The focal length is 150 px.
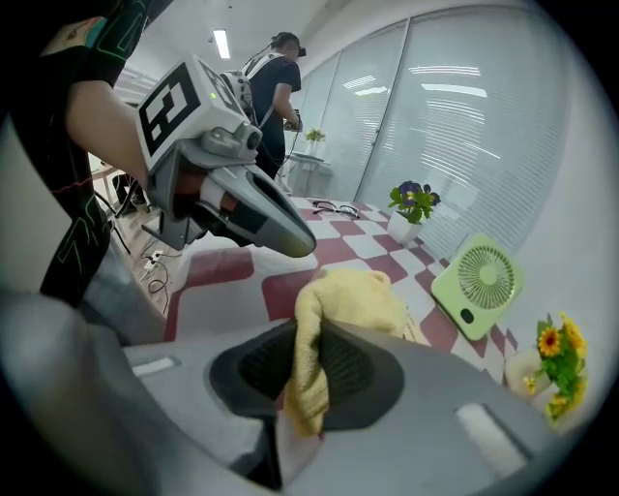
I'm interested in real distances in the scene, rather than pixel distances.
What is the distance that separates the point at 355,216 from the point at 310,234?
1.011 ft

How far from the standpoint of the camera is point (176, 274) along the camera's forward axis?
137mm

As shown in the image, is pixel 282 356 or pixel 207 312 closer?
pixel 282 356

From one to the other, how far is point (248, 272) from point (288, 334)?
107mm

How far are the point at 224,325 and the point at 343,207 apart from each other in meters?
0.419

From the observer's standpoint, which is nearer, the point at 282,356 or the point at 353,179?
the point at 282,356

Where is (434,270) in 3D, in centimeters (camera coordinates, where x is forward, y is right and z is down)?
(28.4, 29.4, 5.5)

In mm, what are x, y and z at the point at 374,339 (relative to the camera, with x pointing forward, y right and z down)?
(68, 35, 50)

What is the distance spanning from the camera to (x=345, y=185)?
129.4cm

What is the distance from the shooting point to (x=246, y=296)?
0.147m

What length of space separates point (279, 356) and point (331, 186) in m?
1.602

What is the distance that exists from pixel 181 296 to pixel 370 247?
1.055ft

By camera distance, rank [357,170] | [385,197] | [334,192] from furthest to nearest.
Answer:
[334,192] > [357,170] > [385,197]

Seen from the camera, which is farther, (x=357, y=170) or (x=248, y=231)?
(x=357, y=170)

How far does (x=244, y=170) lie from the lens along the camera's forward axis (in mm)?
115

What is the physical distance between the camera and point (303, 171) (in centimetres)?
168.7

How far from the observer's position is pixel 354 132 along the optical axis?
3.604 feet

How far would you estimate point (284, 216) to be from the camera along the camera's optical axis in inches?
4.70

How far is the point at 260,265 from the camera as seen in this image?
0.187 m

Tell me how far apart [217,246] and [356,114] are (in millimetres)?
1590

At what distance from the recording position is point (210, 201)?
0.094 m

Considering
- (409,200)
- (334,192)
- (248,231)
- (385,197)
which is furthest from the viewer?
(334,192)

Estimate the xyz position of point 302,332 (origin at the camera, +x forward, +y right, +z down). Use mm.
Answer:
(99, -7, 63)
